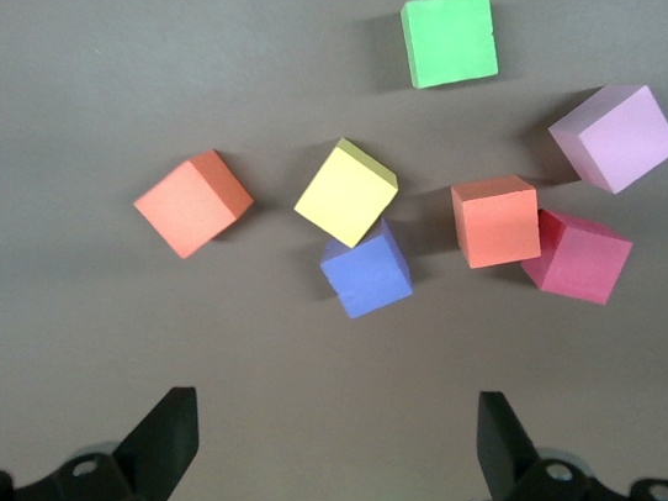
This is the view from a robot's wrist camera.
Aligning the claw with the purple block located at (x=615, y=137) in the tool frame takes 199 millimetres to the right and 119 millimetres up.
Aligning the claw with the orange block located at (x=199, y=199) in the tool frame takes 127 millimetres to the left and 71 millimetres up.
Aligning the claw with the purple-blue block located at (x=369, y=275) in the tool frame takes 10 millimetres to the right and 6 millimetres up.
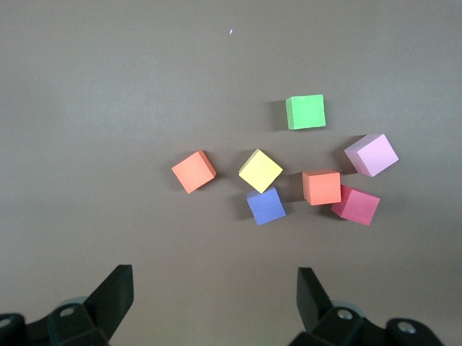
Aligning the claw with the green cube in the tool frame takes 145 millimetres to the right and 154 millimetres up.
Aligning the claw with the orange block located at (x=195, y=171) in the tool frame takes 64 millimetres to the left and 38 millimetres up.
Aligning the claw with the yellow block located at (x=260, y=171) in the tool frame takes 63 millimetres to the right and 38 millimetres up.
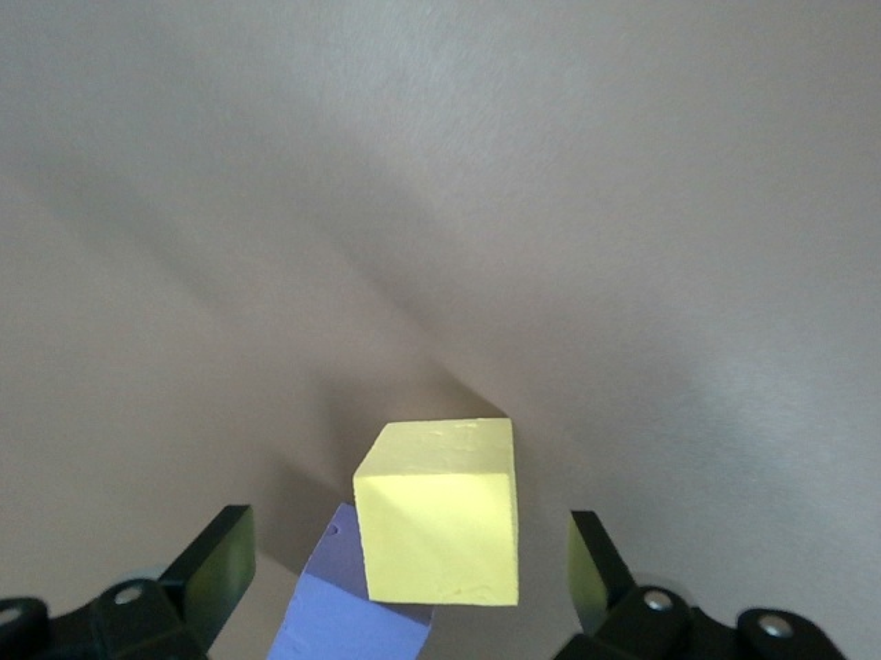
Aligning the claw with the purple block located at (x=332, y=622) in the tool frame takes 38 millimetres to the left and 67 millimetres down.
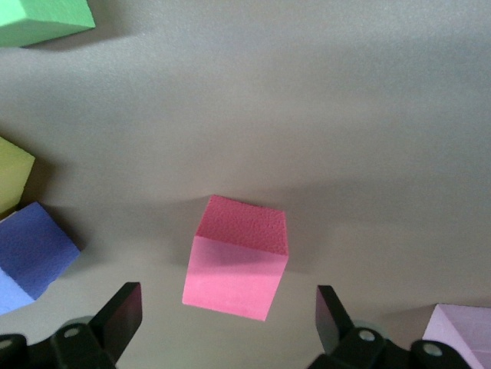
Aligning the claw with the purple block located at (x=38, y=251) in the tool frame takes 155 millimetres to the left and 6 millimetres up.
